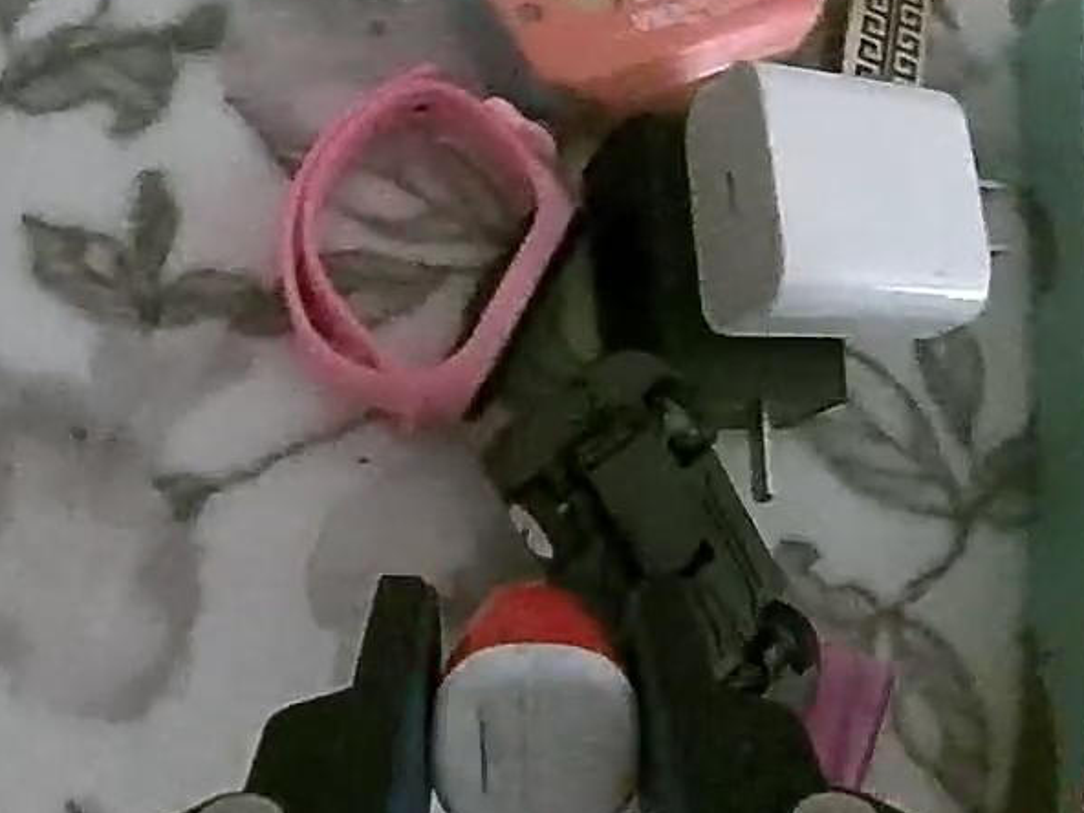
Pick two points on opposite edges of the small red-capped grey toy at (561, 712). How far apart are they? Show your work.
Physical size ≈ 1.9 cm
Edges: (434, 712), (638, 712)
Size in pixels = 638 - 434 = 204 px
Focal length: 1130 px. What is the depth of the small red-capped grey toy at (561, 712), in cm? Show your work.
Depth = focal length × physical size / size in pixels = 1130 × 1.9 / 204 = 10.5 cm
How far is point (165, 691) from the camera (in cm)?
17.4
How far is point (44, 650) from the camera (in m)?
0.171
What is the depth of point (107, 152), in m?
0.203
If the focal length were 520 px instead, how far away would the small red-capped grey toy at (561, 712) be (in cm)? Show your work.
Depth = focal length × physical size / size in pixels = 520 × 1.9 / 204 = 4.8 cm
